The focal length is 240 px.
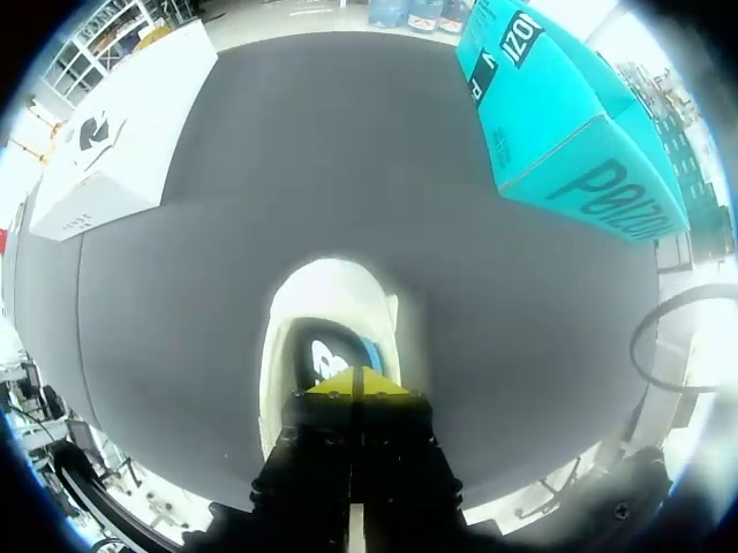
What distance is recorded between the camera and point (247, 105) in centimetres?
21.4

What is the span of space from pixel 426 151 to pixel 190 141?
0.911 ft

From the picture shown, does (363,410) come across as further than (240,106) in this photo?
No

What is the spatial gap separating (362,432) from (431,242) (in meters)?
0.17

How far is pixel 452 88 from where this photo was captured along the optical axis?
22.7 centimetres

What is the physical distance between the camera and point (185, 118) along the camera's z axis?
0.20 meters

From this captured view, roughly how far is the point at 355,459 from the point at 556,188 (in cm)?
26.5

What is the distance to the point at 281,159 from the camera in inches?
8.24

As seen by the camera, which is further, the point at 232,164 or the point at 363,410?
the point at 232,164

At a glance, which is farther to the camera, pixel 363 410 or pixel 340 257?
pixel 340 257

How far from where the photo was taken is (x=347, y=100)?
0.22 meters

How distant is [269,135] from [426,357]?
26.9 cm

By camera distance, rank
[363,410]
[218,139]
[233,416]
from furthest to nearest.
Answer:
[218,139] > [233,416] > [363,410]

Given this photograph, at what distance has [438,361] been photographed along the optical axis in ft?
0.66

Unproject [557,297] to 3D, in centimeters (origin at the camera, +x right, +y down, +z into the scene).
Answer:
(22.3, 2.1, 21.1)

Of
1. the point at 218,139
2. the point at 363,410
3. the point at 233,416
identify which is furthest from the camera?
the point at 218,139

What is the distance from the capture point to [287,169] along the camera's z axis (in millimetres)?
209

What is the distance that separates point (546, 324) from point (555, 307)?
2.5 centimetres

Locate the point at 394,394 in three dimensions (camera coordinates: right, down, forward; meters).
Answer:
(0.013, 0.045, 0.087)

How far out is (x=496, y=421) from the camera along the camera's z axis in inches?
7.78

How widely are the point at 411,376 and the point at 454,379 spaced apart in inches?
1.72

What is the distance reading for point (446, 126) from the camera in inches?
8.68

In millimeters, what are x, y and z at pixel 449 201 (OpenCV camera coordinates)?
(83, -75, 213)
